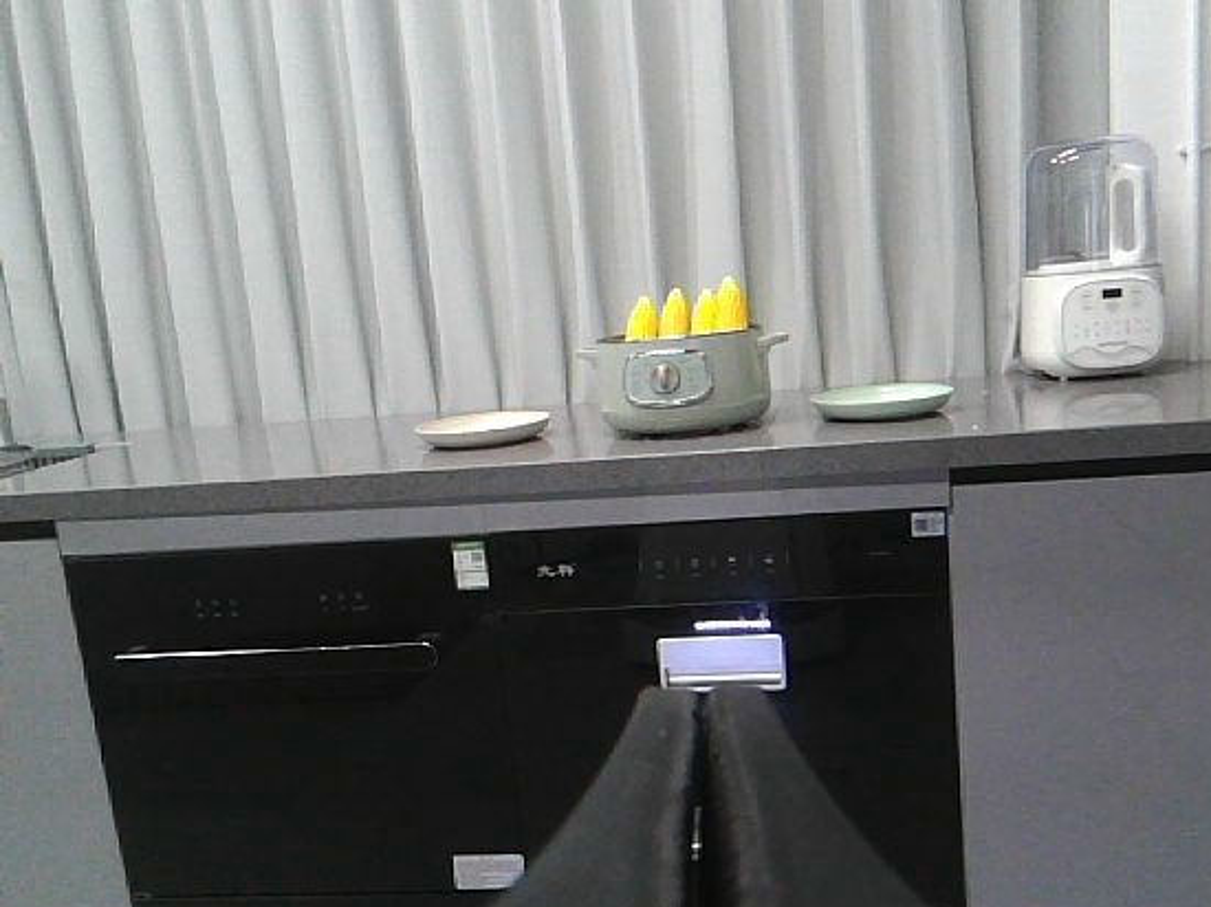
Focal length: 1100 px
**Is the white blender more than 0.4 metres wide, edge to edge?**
no

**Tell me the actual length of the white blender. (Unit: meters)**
0.36

